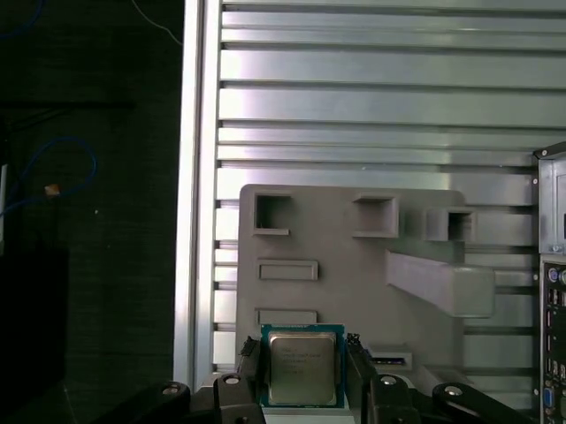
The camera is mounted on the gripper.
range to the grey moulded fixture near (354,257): 34 cm.
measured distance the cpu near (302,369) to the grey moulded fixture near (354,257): 20 cm.
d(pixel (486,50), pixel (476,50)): 1 cm.
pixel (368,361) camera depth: 13 cm.
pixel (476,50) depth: 35 cm.
